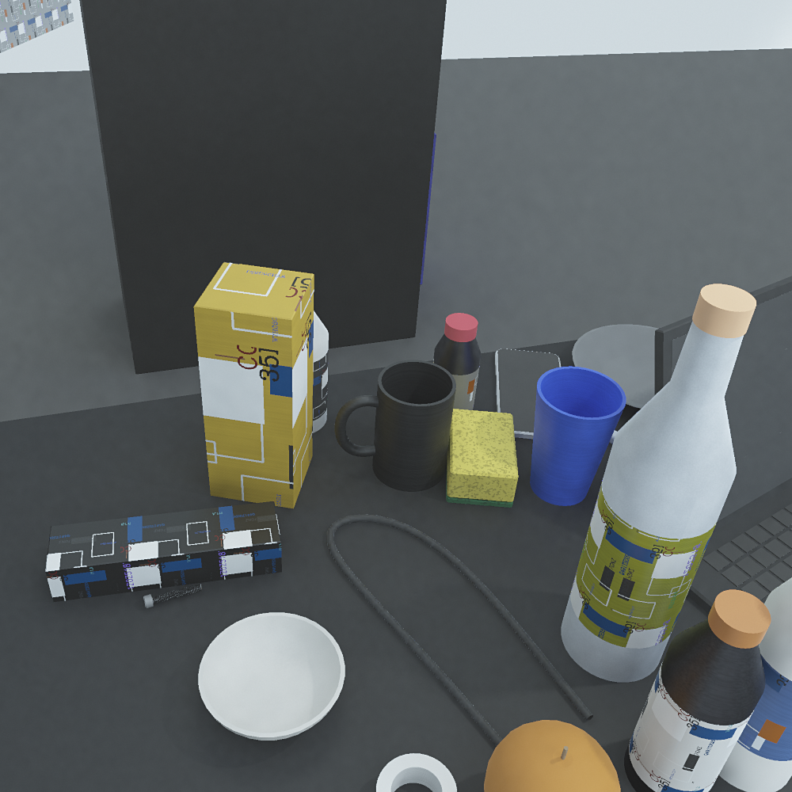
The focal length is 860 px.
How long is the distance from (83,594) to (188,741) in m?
0.152

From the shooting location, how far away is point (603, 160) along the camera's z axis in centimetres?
399.4

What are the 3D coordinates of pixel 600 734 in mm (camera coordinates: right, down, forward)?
(141, 233, 589)

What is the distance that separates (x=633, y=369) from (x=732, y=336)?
1.566 feet

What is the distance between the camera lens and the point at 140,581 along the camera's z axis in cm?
65.5

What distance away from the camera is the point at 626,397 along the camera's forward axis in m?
0.900

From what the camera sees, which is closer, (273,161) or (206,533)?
(206,533)

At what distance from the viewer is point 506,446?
77.0 cm

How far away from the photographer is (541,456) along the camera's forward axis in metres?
0.745

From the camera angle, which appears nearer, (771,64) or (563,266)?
(563,266)

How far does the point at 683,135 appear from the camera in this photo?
4334mm

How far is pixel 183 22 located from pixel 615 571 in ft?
5.830

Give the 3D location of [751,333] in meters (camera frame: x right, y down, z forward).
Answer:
(0.286, -0.050, 0.691)

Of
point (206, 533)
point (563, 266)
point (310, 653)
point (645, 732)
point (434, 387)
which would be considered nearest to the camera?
point (645, 732)

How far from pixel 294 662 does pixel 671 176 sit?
3729mm

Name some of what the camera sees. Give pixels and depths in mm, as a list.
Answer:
- sponge (481, 458): 754 mm
- mug (406, 426): 725 mm

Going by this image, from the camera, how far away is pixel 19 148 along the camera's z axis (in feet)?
12.012

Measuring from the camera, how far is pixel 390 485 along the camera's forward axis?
771 millimetres
